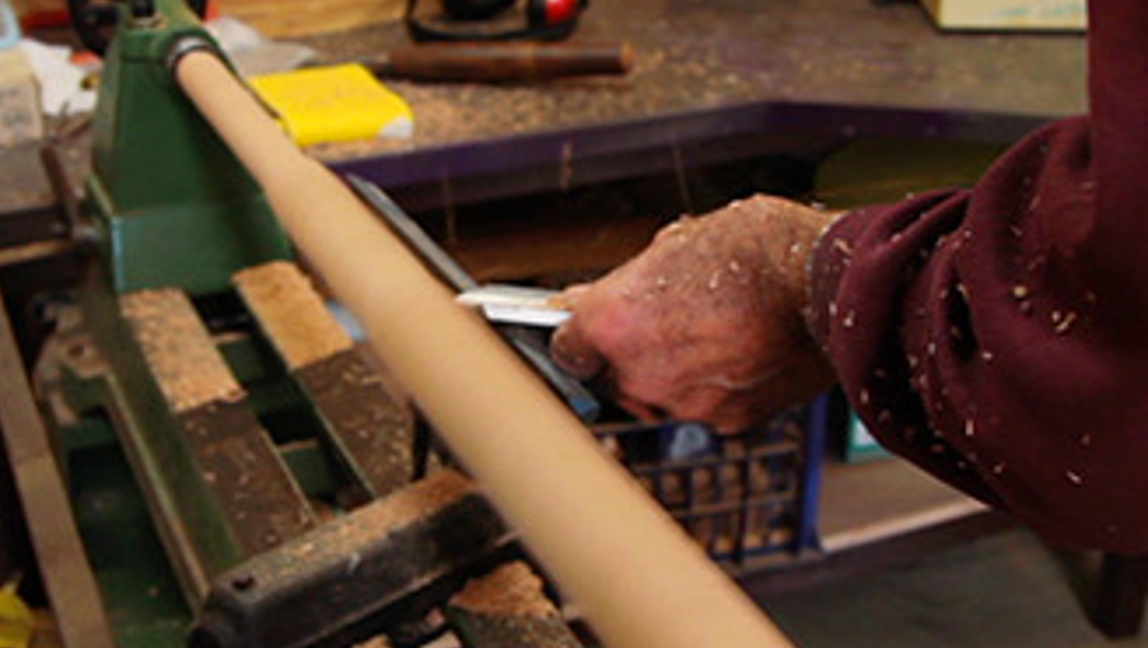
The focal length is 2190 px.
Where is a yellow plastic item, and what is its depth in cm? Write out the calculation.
Pixel: (334, 103)
Edge pixels: (257, 92), (411, 117)
Size in pixels = sqrt((411 - 257)^2 + (117 - 92)^2) = 156 px
True size ≈ 15.5 cm
Depth = focal length * true size / size in pixels = 2190 * 15.5 / 156 = 217.6 cm
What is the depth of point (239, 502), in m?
1.621
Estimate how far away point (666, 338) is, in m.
1.388
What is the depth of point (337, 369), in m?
1.752
